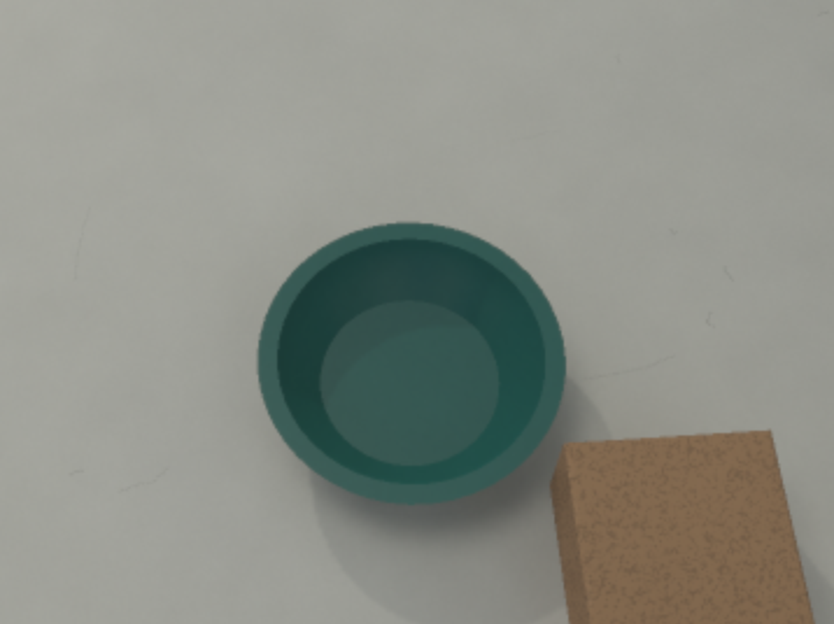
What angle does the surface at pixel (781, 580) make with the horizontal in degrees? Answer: 0 deg
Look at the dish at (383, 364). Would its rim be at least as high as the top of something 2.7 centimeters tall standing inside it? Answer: no
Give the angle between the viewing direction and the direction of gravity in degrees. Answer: 26 deg
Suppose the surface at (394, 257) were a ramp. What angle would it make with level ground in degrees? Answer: 59 deg
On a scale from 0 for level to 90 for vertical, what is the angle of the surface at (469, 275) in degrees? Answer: 57 deg
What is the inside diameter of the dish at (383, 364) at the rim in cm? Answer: 5.8 centimeters
